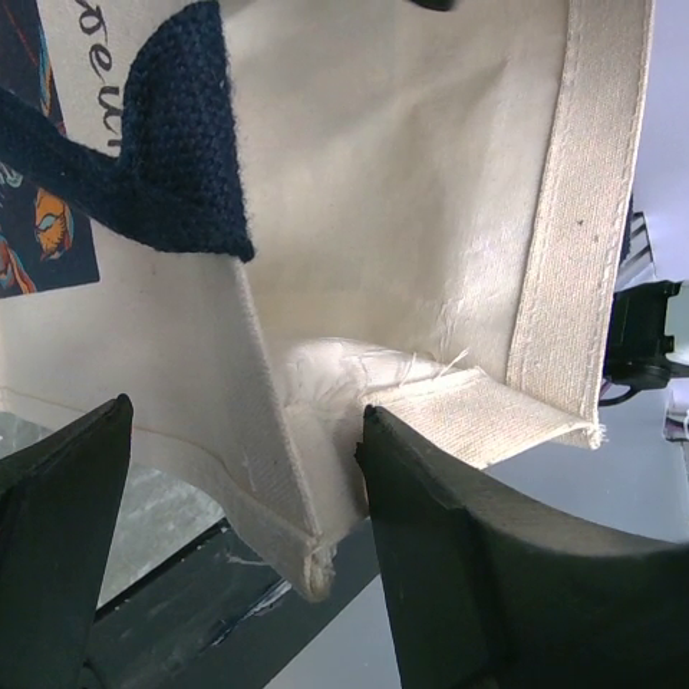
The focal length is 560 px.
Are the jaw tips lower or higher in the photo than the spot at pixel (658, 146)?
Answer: lower
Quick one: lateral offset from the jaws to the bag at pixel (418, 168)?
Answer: right 6.9 centimeters
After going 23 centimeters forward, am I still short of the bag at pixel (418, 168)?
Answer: no
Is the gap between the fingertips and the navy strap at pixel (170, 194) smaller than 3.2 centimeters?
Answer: no
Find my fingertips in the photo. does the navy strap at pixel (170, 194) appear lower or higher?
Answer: higher
